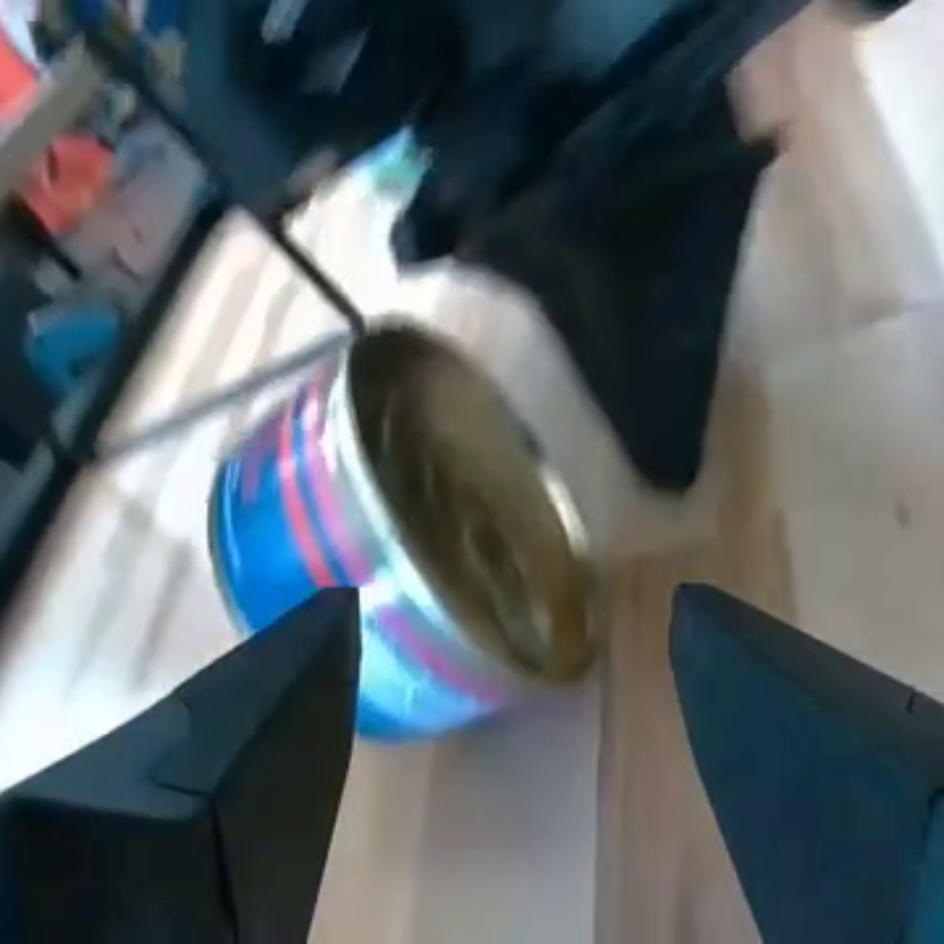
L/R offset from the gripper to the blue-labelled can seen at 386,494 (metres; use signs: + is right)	-0.02
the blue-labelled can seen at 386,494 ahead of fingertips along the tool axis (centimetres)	4
